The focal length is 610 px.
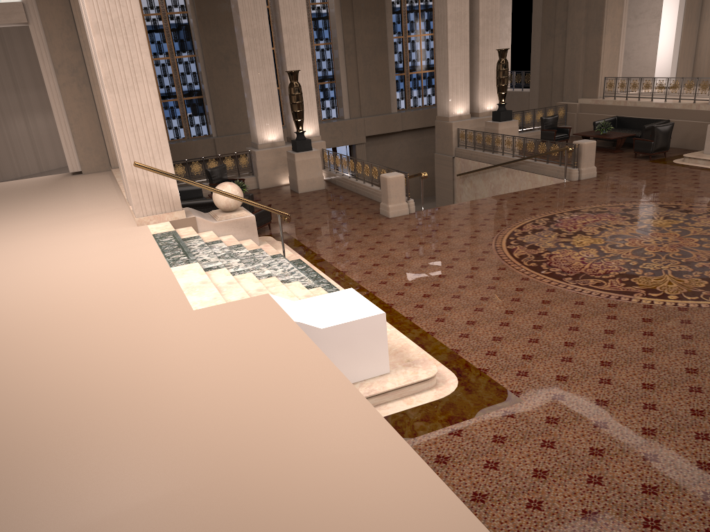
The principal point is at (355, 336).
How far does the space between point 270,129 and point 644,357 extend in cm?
1228

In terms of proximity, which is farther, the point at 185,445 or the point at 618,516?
the point at 618,516

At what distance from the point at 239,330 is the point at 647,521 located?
3.56 metres

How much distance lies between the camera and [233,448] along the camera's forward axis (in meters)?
3.79

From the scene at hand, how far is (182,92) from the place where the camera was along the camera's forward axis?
70.4 ft

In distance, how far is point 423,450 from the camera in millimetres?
5213

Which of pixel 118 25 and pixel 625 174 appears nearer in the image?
pixel 118 25

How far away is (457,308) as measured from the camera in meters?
7.89

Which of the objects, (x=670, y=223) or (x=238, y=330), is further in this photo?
(x=670, y=223)

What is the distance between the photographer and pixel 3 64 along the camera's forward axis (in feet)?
62.9

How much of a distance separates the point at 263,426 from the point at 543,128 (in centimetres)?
1685

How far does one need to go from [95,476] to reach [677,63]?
23.2 meters

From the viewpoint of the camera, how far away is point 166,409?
429 centimetres

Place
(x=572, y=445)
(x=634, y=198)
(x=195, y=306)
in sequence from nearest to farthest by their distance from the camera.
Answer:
(x=572, y=445) < (x=195, y=306) < (x=634, y=198)

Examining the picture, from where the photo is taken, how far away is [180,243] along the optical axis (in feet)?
27.0

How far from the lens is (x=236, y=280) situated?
279 inches

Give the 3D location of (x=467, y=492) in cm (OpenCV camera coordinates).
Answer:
(86, 120, 468)

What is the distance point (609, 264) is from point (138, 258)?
6557 millimetres

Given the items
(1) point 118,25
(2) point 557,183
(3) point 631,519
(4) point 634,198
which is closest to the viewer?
(3) point 631,519

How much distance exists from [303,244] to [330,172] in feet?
18.3

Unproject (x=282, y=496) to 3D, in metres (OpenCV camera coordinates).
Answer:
(-0.40, 0.88, 3.34)

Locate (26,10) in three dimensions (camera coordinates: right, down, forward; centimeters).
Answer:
(-702, -696, 1303)

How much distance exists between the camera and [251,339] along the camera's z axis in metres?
5.23
